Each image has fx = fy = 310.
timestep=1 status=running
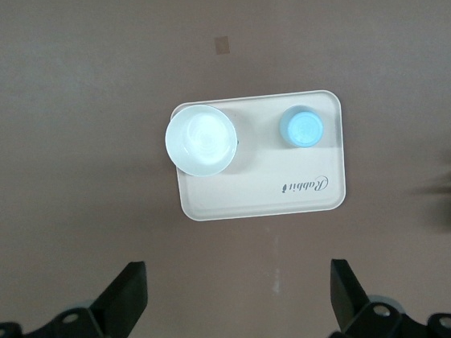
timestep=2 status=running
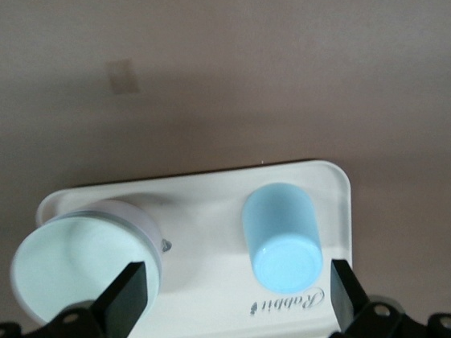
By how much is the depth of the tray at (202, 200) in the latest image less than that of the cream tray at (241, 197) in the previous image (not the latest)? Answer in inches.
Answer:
10.5
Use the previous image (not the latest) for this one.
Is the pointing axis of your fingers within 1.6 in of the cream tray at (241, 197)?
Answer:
No
